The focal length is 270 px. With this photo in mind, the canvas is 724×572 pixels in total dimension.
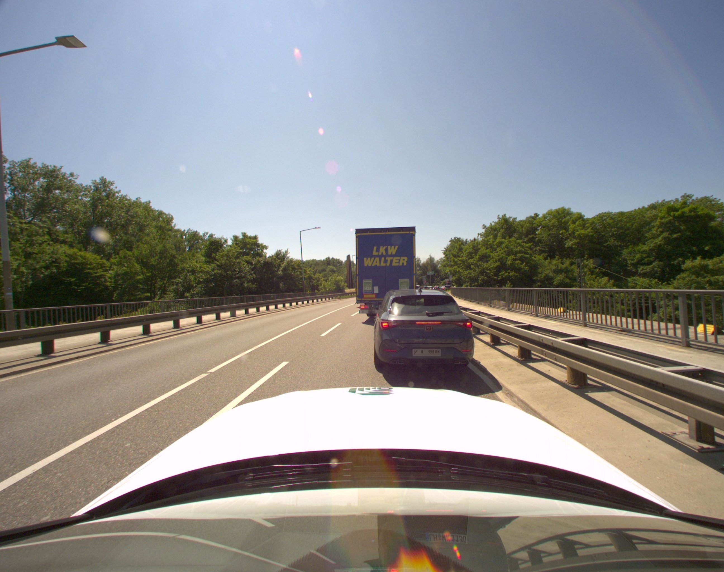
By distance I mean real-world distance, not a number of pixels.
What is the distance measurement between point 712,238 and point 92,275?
9578 cm

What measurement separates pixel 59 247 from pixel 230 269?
64.2ft

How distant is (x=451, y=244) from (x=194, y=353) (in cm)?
5819

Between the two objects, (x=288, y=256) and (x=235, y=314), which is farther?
(x=288, y=256)

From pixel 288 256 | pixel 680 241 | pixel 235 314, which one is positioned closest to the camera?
pixel 235 314

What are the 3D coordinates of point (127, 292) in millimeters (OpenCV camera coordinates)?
(-30209, 984, 34103)

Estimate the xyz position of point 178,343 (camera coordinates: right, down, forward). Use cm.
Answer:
(-542, 168, 778)

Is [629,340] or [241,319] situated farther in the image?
[241,319]

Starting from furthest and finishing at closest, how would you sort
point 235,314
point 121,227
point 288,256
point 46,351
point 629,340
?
point 121,227, point 288,256, point 235,314, point 46,351, point 629,340

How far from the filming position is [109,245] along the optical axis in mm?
54764

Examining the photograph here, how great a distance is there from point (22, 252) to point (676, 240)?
89297 mm

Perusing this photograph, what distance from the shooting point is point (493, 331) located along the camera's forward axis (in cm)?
550

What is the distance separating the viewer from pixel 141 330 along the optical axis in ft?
32.9

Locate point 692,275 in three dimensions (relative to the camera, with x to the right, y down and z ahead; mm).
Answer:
(40278, -1120, 33519)

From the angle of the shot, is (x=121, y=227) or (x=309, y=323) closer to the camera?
(x=309, y=323)

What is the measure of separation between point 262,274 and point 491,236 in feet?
166

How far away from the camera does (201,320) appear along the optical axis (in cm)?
1174

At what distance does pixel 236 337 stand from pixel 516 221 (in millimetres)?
70589

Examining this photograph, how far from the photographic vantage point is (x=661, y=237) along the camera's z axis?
1815 inches

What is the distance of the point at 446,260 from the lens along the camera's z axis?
215 feet

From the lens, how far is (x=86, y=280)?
3675cm

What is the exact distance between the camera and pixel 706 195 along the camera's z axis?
177ft

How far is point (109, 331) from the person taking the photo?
7.65 metres
